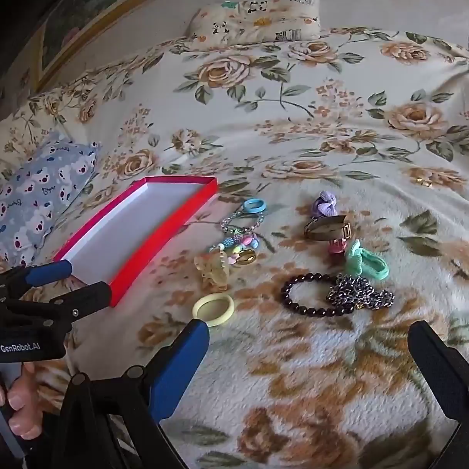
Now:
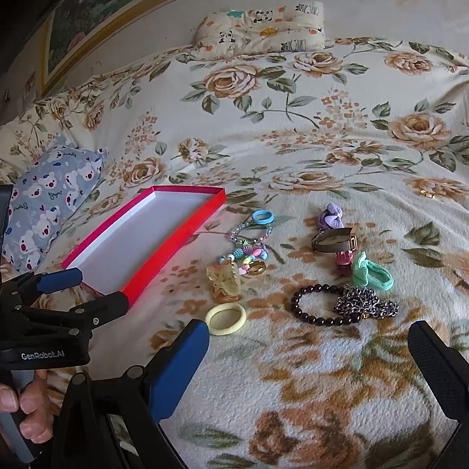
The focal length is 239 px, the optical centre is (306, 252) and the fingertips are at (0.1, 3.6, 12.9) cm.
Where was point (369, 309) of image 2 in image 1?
[363, 299]
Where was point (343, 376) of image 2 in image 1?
[335, 371]
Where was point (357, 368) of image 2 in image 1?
[350, 362]
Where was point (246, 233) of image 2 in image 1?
[237, 222]
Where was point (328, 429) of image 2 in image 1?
[319, 427]
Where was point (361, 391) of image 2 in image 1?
[354, 387]
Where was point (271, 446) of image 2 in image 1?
[260, 444]
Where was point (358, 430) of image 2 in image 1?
[351, 428]
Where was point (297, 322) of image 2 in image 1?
[287, 313]
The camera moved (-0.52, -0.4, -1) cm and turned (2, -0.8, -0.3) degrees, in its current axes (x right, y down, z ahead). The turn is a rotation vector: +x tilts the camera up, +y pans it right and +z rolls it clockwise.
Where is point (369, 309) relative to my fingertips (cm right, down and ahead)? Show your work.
In image 1: (363, 299)
Lens distortion: small
Corrected for the turn = (363, 299) rotated by (-2, 0.8, 0.3) degrees = (367, 308)
Shift in x = 367 − 369 = -2 px, too small to triangulate
Depth by eye ≈ 20.4 cm
Right of the camera ≈ 5.7 cm
Down from the camera ≈ 5.1 cm
From the fingertips = (right, down, depth) − fingertips = (5.7, 5.1, 20.4) − (0.1, 3.6, 12.9) = (5.6, 1.5, 7.5) cm
If I closed now, would that point be between the fingertips? no
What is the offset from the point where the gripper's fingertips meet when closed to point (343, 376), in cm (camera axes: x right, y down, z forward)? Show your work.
In image 1: (335, 371)
Lens distortion: too large to triangulate
Depth by eye ≈ 15.8 cm
Right of the camera ≈ 2.7 cm
Down from the camera ≈ 9.2 cm
From the fingertips = (right, down, depth) − fingertips = (2.7, 9.2, 15.8) − (0.1, 3.6, 12.9) = (2.6, 5.6, 2.9) cm
If I closed now, would that point be between the fingertips? no
